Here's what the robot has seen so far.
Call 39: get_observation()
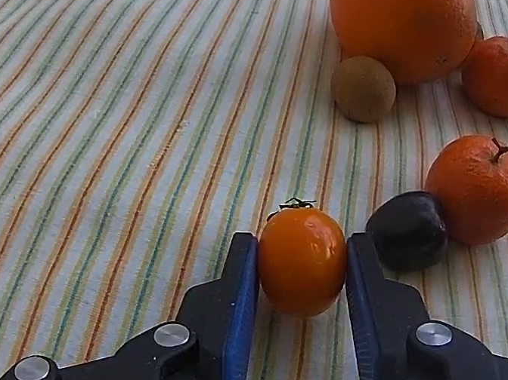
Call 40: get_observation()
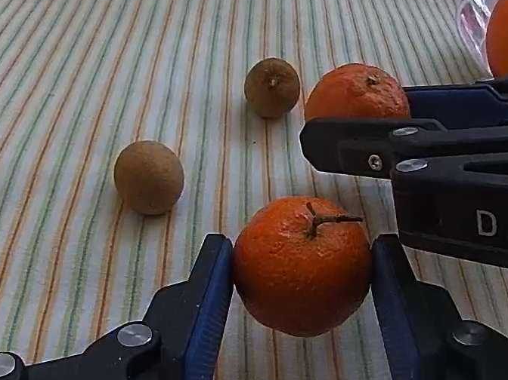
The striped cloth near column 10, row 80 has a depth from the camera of 186 mm.
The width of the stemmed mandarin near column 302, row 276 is 33 mm.
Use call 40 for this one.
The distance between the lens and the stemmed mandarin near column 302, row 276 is 104 mm.
